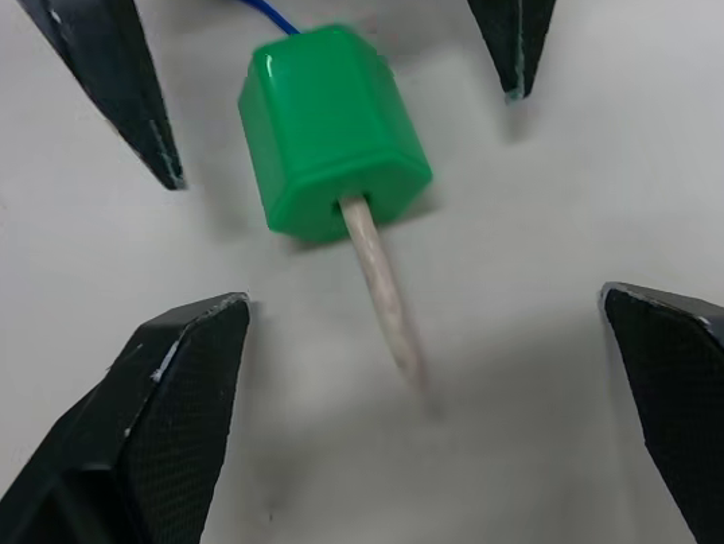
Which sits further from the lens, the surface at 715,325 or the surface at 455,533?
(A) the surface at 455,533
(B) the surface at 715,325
(A)
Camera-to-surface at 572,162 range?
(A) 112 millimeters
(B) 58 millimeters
(A)
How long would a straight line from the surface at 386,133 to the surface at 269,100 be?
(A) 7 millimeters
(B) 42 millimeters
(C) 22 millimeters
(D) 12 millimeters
(C)
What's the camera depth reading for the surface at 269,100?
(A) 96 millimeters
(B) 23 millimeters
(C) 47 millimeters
(A)
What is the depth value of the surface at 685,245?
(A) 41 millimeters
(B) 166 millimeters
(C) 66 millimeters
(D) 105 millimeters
(D)
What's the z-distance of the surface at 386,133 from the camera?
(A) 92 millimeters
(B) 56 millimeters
(A)
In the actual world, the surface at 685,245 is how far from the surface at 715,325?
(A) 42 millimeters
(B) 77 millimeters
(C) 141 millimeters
(A)
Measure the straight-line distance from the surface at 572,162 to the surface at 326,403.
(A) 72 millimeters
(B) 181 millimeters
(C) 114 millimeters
(A)
